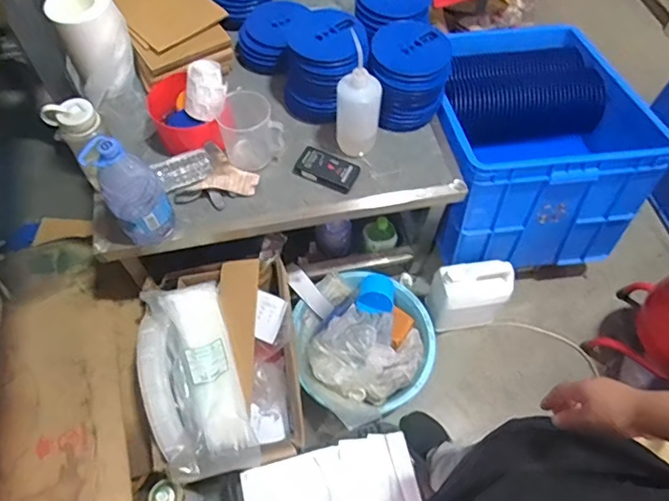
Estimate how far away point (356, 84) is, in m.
1.002
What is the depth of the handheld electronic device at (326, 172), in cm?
109.6
